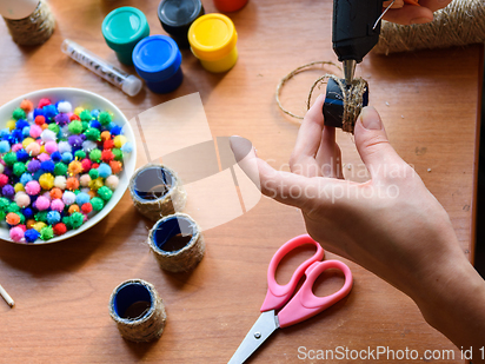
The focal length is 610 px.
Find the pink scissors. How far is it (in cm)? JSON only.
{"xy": [296, 302], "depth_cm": 45.1}
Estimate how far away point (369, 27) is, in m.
0.420
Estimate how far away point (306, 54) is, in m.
0.551
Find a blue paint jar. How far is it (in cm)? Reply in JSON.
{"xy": [159, 63], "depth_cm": 53.3}
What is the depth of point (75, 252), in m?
0.492
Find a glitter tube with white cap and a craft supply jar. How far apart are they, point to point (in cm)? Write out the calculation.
Glitter tube with white cap: at (103, 67), depth ≈ 56.2 cm
Craft supply jar: at (125, 31), depth ≈ 55.5 cm
Offset across the image ≈ 3.9 cm
Depth offset = 56.2 - 55.5 = 0.7 cm
Total distance = √(offset across the image² + depth offset²) = √(3.9² + 0.7²) = 4.0 cm
